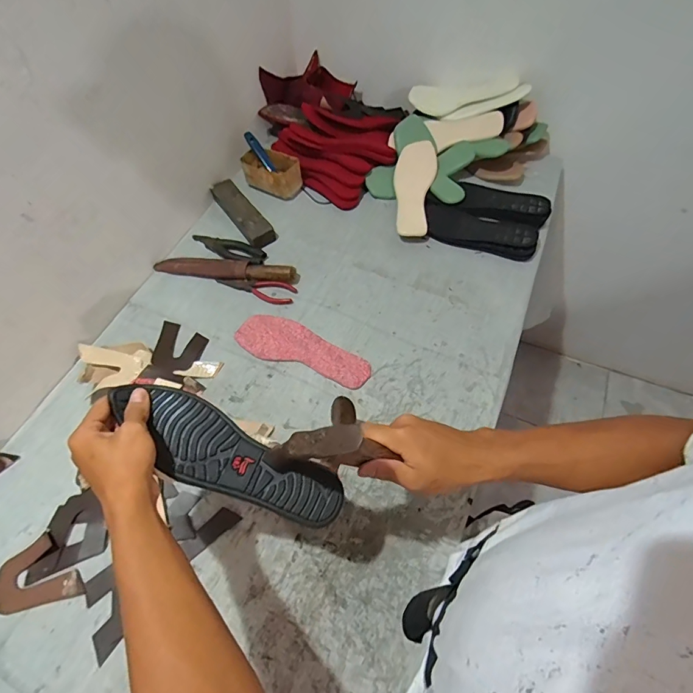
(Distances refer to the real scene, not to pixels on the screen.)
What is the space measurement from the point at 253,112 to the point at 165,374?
0.63 meters

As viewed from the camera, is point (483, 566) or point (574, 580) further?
point (483, 566)

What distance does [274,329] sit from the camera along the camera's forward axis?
0.73 m

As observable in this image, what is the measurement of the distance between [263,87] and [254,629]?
1.03 m

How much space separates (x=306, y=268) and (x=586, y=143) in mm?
653

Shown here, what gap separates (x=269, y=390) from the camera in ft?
2.25

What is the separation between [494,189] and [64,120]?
76.0cm

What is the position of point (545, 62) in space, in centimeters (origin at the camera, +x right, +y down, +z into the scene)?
(34.8, -49.7, 73.5)

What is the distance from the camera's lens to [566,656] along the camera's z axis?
0.22 metres

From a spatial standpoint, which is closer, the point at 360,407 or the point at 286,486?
the point at 286,486

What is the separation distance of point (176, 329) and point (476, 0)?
29.45 inches

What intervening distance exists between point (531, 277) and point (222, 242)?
1.970ft

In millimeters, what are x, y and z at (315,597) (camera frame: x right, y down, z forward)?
(-40, 317, 530)

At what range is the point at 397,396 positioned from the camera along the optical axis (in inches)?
26.07

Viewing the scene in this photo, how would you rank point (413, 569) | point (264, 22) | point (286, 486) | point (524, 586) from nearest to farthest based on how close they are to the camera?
point (524, 586), point (286, 486), point (413, 569), point (264, 22)

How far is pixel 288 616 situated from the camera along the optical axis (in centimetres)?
52.2

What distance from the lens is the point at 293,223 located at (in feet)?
2.89

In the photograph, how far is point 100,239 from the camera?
684 millimetres

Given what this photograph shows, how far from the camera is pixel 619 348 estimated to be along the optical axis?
54.06 inches

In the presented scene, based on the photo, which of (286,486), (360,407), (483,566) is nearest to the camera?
(483,566)

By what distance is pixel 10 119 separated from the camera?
513mm

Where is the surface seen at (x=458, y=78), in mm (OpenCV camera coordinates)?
(236, -566, 886)

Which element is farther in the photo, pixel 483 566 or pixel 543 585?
pixel 483 566
